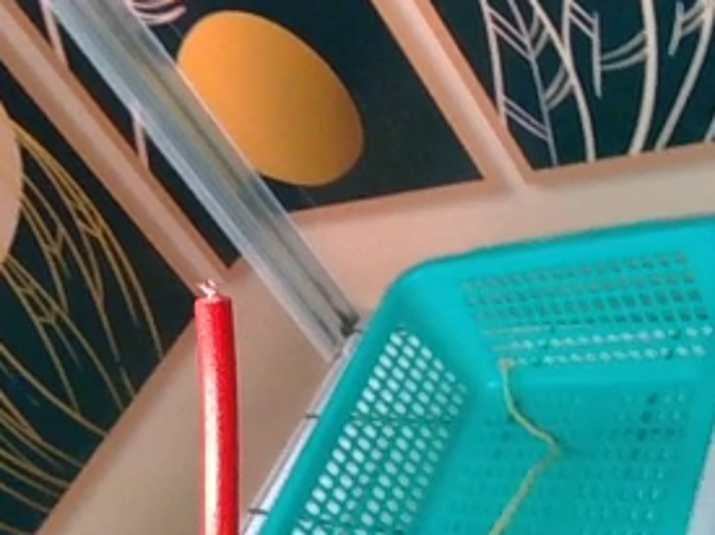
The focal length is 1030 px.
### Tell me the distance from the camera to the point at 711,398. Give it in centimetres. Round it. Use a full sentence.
The camera sees the point at 711,398 at a depth of 55 centimeters.

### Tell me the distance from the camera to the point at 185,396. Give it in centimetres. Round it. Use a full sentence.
The camera sees the point at 185,396 at a depth of 90 centimeters.

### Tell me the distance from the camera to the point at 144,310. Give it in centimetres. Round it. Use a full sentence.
The camera sees the point at 144,310 at a depth of 87 centimeters.

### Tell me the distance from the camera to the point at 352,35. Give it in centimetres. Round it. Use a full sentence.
The camera sees the point at 352,35 at a depth of 76 centimeters.

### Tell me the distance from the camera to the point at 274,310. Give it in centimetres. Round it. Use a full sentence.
The camera sees the point at 274,310 at a depth of 98 centimeters.

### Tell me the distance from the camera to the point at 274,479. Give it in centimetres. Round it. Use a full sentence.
The camera sees the point at 274,479 at a depth of 90 centimeters.

